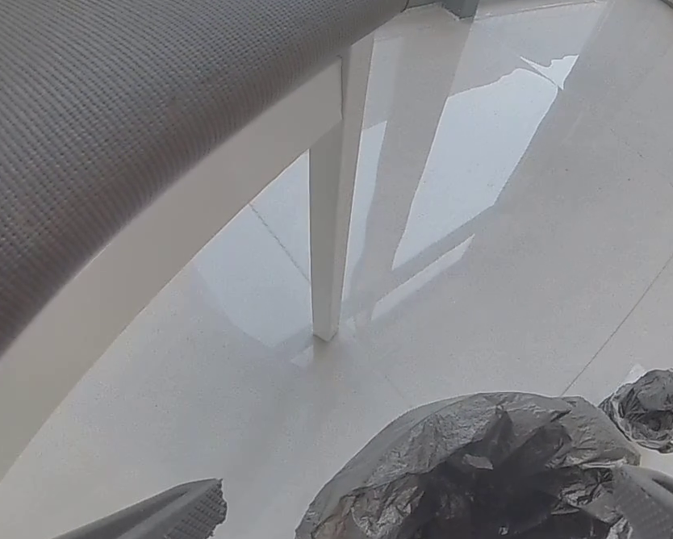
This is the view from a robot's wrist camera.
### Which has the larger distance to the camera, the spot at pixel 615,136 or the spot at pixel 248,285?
The spot at pixel 615,136

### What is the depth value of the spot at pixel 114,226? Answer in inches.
4.0 in

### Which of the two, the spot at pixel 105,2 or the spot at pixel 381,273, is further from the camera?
The spot at pixel 381,273

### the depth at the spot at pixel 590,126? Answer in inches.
32.2 in

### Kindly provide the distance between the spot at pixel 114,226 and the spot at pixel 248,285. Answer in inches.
18.6 in

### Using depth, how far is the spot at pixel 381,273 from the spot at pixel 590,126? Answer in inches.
25.7 in

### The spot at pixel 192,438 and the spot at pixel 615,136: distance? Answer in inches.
40.0 in

